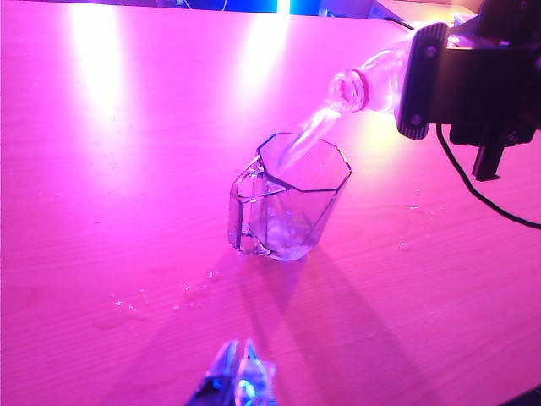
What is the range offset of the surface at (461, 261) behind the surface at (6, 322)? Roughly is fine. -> 135 millimetres.
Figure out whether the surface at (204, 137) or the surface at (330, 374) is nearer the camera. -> The surface at (330, 374).
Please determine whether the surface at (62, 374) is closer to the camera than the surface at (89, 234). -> Yes.
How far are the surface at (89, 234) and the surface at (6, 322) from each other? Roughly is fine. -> 94 millimetres.
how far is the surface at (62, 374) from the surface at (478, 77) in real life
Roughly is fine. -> 356 millimetres.
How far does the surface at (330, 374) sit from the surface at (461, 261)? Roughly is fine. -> 207 millimetres.
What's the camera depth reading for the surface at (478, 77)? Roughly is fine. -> 273 millimetres.
